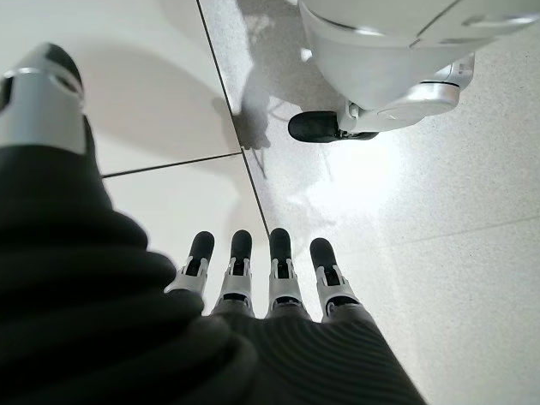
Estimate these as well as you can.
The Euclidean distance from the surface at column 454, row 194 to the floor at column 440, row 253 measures thirteen centimetres.
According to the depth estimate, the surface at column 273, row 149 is sixty centimetres from the camera.
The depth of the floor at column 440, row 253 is sixty-four centimetres.
